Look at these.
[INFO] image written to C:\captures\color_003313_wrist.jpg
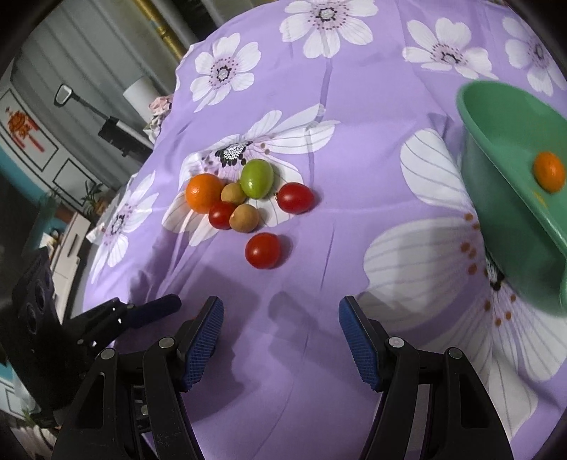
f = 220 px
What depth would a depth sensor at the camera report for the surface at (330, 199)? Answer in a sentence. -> It's about 7.2 in away.
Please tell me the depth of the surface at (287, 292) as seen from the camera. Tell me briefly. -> Around 6.2 in.
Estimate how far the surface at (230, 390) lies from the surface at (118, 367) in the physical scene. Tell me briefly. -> roughly 3.8 in
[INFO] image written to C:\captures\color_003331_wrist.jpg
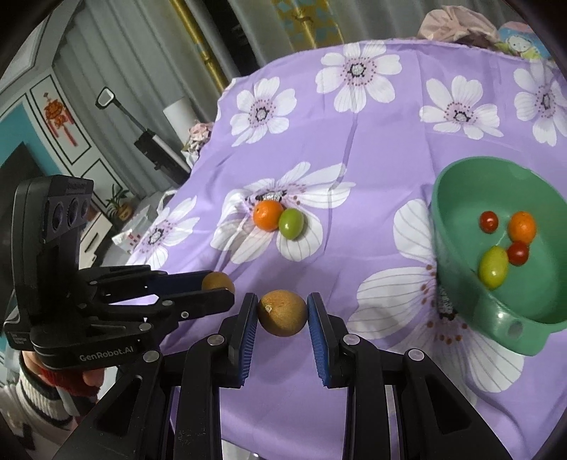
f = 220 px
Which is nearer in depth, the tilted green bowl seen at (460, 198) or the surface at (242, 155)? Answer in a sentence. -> The tilted green bowl seen at (460, 198) is closer.
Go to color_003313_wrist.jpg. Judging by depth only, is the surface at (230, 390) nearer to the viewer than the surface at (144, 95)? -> yes
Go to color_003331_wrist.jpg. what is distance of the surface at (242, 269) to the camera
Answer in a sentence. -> That's 11.4 in.
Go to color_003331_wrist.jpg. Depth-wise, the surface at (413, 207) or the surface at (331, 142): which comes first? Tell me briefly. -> The surface at (413, 207), I think.
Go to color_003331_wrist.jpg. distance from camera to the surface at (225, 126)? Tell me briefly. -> Maybe 26.5 in.
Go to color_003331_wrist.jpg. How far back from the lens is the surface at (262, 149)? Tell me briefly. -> Maybe 20.9 in.
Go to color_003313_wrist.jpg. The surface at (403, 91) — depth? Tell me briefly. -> 8.5 in.
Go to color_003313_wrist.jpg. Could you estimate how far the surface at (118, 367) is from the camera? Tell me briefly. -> Maybe 2.2 in.
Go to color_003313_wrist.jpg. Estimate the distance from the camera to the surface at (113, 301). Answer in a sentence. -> The surface at (113, 301) sits about 6.1 in away.
